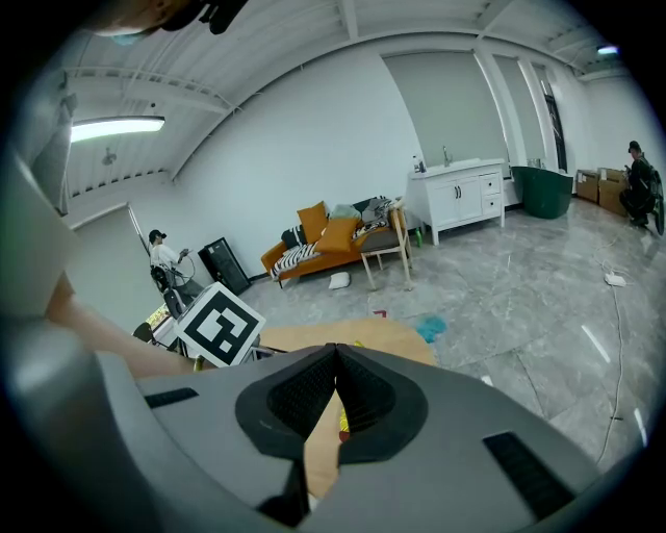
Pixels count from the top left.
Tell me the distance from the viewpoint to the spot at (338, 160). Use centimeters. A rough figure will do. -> 175 cm
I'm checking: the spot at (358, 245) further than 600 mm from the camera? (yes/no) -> Yes
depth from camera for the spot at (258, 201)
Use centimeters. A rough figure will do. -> 215 cm
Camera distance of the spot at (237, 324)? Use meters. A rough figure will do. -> 0.13 m
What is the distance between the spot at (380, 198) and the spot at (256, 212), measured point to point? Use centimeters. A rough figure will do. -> 187 cm
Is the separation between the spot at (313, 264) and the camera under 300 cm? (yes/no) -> Yes
